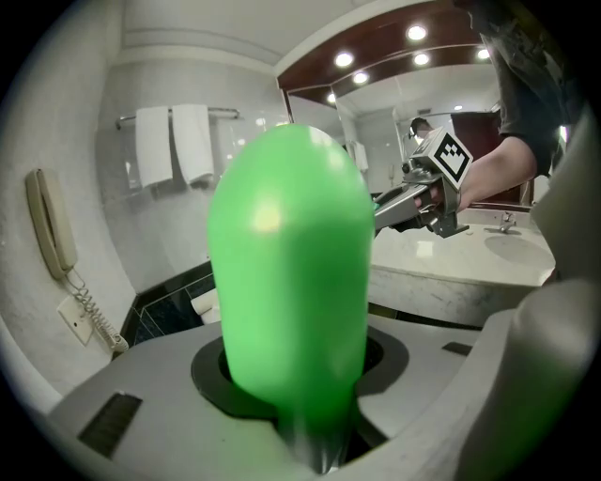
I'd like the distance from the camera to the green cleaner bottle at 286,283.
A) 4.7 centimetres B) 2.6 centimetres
A

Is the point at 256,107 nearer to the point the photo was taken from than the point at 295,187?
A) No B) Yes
A

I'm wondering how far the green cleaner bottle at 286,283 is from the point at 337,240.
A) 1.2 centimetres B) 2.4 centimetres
B

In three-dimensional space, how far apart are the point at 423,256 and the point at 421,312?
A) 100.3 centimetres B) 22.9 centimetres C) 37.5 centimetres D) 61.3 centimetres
B

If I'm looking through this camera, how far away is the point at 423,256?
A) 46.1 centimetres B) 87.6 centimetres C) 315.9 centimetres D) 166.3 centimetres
A

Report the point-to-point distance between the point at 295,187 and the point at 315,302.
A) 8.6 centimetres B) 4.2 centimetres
B

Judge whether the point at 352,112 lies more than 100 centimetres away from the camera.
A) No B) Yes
B

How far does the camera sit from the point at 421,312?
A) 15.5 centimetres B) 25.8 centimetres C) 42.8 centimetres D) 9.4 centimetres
C

